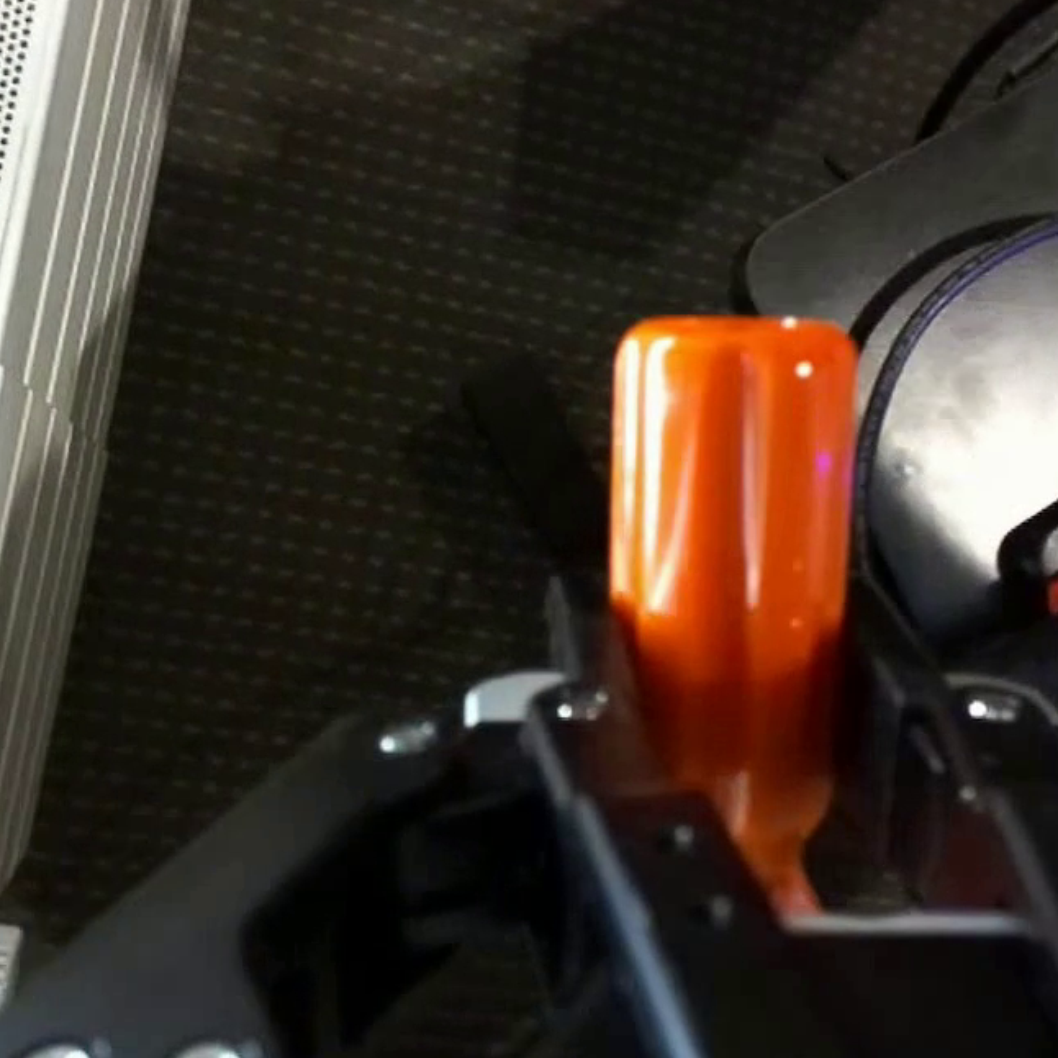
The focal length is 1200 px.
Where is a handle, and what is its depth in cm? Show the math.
Position in the image: (732, 511)
Edges: (615, 612), (844, 618)
Size in pixels = sqrt((844 - 615)**2 + (618 - 612)**2) = 229 px
True size ~ 2.8 cm
Distance from the camera = focal length * true size / size in pixels = 1200 * 2.8 / 229 = 14.7 cm
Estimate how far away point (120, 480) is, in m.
1.066
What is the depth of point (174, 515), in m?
1.075
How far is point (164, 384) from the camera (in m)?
1.078
